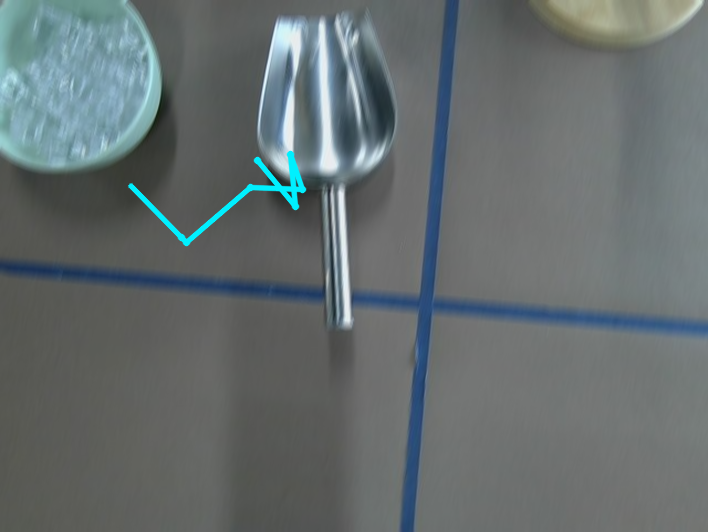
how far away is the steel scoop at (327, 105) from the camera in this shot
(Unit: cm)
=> 37.0 cm
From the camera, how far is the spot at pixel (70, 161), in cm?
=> 36.5 cm
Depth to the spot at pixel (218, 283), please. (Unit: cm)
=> 39.4 cm
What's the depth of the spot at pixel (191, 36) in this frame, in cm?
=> 40.4 cm
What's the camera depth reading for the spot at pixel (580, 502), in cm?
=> 36.8 cm
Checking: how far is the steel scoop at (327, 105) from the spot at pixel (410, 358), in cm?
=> 19.5 cm
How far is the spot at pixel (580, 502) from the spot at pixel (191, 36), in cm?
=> 45.8 cm
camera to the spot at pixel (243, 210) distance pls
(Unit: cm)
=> 39.5 cm
